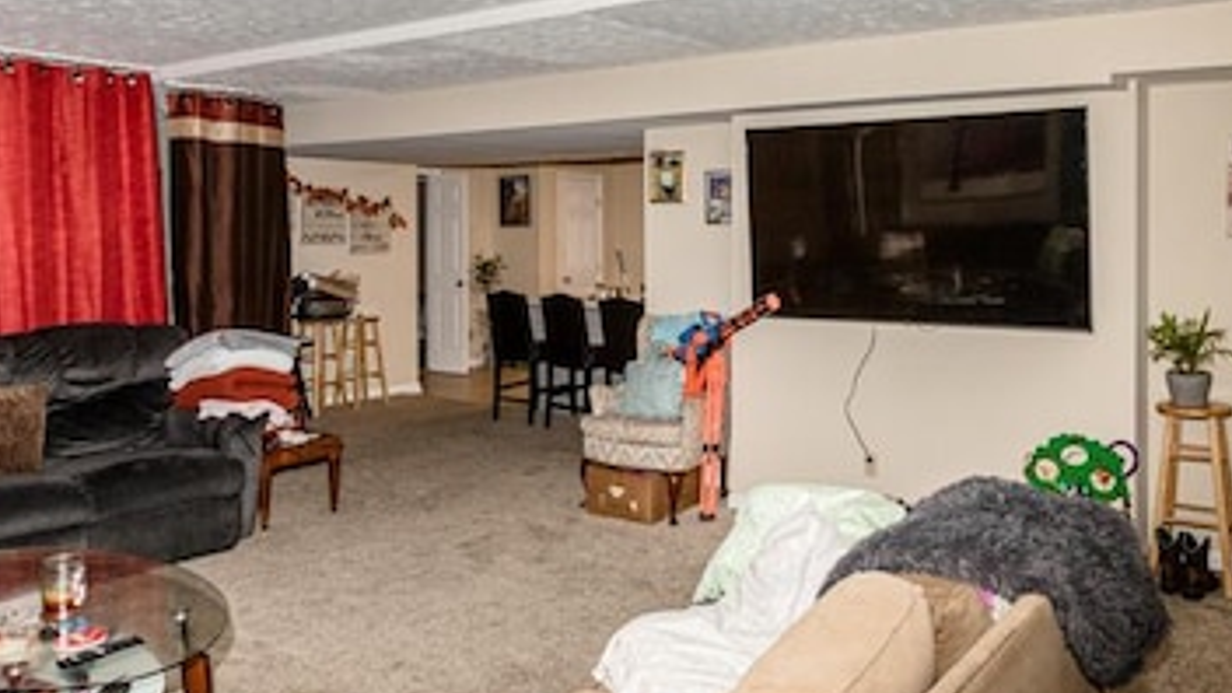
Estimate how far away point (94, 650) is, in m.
2.59
